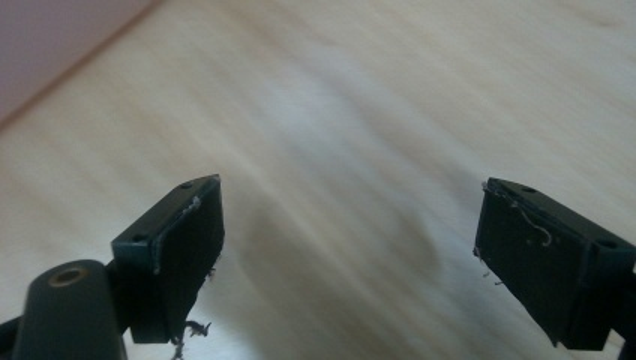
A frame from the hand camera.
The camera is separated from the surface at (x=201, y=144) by 5 in.
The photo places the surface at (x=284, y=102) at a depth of 5 in.
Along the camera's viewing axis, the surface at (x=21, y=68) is 5 in out.
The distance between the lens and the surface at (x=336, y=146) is 5 in.
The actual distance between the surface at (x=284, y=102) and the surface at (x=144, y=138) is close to 2 in.
